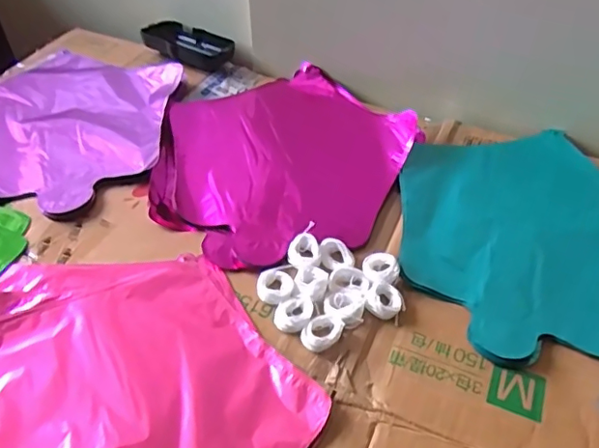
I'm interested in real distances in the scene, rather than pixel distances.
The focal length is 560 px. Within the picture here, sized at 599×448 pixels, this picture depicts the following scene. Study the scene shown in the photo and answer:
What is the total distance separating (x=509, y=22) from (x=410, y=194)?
385mm

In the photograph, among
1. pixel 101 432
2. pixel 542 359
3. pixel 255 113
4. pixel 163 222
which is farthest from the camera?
pixel 255 113

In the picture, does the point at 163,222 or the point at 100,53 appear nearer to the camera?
the point at 163,222

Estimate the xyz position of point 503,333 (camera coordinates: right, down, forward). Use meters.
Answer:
(0.140, 0.075, 0.381)

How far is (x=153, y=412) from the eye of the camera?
13.53 inches

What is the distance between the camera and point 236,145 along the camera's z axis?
1.747 ft

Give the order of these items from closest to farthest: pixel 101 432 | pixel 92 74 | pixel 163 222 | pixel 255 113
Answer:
pixel 101 432, pixel 163 222, pixel 255 113, pixel 92 74

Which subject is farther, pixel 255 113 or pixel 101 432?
pixel 255 113

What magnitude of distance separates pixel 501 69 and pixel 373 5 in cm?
19.2

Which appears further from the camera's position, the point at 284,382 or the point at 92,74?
the point at 92,74

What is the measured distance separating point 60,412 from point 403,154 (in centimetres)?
34.6

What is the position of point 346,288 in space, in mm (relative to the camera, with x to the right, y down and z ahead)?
(34, 47, 406)

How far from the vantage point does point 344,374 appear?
364 mm

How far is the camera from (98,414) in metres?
0.343

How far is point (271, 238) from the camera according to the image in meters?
0.445

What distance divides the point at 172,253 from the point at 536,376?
0.276 m

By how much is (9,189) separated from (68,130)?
9.9 cm

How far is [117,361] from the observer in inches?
14.40

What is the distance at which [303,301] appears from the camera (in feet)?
1.300

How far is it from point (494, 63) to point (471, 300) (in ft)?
1.479

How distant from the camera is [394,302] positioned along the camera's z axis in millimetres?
398

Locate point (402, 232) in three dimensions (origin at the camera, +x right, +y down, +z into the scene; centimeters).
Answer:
(8.4, 0.7, 45.5)

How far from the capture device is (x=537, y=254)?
0.439 metres
